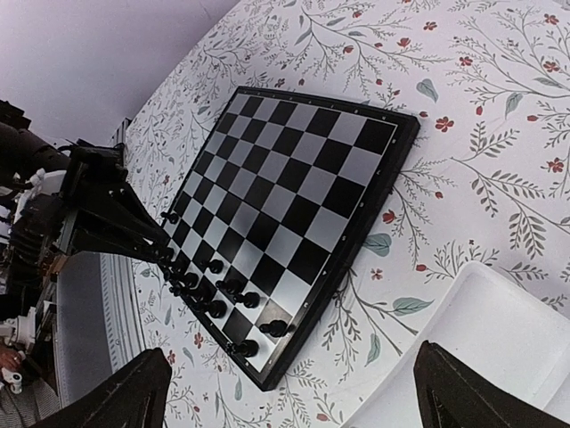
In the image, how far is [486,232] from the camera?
0.20 metres

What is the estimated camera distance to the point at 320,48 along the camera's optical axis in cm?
37.1

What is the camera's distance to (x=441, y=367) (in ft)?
0.26

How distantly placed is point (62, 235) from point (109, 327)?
354 mm

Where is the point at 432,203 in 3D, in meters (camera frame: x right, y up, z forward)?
(0.119, 0.007, 0.229)

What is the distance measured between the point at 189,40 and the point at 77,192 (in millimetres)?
648

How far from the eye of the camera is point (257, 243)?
30.1cm

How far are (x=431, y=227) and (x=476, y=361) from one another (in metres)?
0.11

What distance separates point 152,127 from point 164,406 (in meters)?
0.63

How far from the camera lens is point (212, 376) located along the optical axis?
0.988 ft

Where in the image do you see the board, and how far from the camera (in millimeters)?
(294,169), 304 millimeters

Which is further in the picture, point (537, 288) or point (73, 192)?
point (73, 192)

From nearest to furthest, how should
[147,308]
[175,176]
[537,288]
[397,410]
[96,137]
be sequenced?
[537,288], [397,410], [147,308], [175,176], [96,137]

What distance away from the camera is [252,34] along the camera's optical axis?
494mm

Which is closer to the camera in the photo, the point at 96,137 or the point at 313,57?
the point at 313,57

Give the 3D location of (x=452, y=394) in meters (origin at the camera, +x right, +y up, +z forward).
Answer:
(0.050, -0.055, 0.070)

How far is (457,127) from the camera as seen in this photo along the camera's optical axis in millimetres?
233

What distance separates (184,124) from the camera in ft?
1.69
